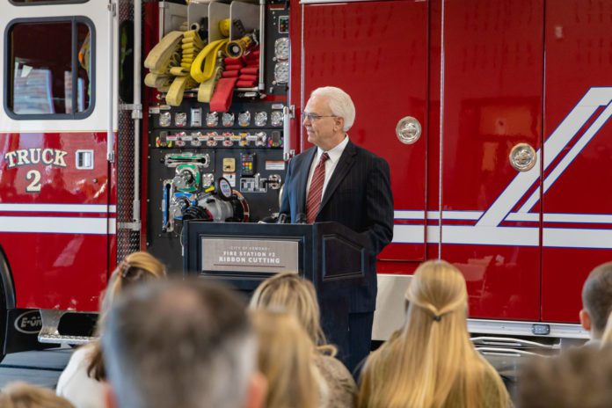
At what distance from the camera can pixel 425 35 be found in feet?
38.3

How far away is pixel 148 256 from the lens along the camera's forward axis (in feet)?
21.0

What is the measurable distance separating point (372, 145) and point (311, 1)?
1084 millimetres

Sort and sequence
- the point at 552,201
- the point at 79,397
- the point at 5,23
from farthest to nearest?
the point at 5,23 → the point at 552,201 → the point at 79,397

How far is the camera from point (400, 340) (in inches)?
229

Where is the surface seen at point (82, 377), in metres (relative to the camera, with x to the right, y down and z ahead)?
(-0.71, 0.55, 5.69)

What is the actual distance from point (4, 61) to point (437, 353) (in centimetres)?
830

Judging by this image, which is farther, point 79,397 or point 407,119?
point 407,119

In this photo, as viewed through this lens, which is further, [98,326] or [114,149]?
[114,149]

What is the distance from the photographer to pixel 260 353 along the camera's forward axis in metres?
3.30

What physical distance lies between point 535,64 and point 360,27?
1326 mm

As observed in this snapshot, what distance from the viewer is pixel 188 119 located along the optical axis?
13094mm

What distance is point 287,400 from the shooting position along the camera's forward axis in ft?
10.8

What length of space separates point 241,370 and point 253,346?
0.11 m

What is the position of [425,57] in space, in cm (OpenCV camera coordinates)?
(78, -96, 1169)

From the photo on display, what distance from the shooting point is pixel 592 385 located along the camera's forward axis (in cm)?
243

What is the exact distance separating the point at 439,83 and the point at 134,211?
273 cm

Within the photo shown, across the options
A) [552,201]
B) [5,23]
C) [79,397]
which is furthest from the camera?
[5,23]

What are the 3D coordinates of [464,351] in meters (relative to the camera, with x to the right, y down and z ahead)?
(0.51, 0.47, 5.68)

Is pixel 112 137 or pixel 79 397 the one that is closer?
pixel 79 397

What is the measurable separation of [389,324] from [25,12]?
3.77 m

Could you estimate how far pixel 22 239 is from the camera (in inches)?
520

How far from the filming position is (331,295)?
27.0 ft
